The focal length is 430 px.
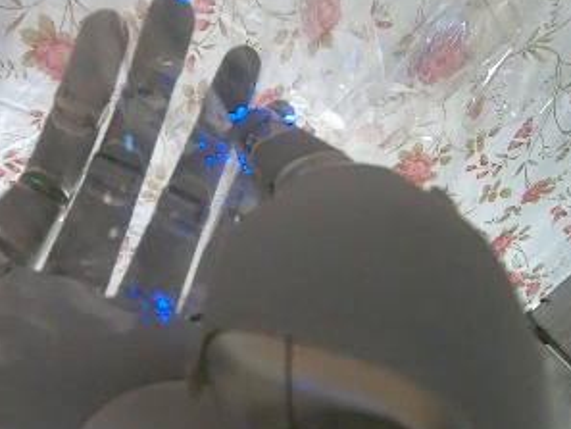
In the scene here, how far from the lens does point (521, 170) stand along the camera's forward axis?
2.942 ft

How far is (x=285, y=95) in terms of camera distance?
61.5 cm

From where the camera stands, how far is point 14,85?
1.498 ft

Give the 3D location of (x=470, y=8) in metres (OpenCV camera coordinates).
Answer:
(0.237, -0.258, 0.650)

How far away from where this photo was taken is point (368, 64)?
63.7cm

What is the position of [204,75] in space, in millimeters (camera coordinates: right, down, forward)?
(-110, -172, 561)

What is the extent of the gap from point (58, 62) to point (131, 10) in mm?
107

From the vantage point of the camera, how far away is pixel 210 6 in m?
0.51

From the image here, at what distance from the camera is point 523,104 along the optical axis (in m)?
0.80

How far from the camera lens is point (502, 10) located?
0.67 meters

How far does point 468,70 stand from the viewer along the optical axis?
0.71 meters

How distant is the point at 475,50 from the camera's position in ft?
2.28

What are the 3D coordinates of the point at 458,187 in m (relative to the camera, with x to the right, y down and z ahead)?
(0.291, -0.046, 0.864)
